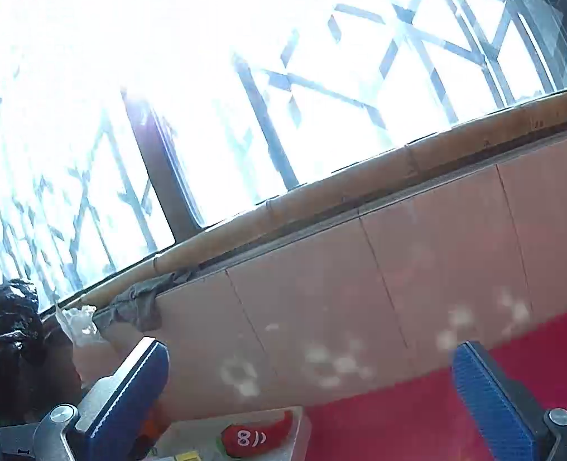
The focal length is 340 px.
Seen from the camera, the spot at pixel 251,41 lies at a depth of 59.8 centimetres.
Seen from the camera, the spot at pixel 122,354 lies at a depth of 54.4 centimetres.
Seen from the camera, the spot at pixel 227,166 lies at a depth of 63.9 centimetres.
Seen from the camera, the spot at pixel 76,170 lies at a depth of 74.2 centimetres.
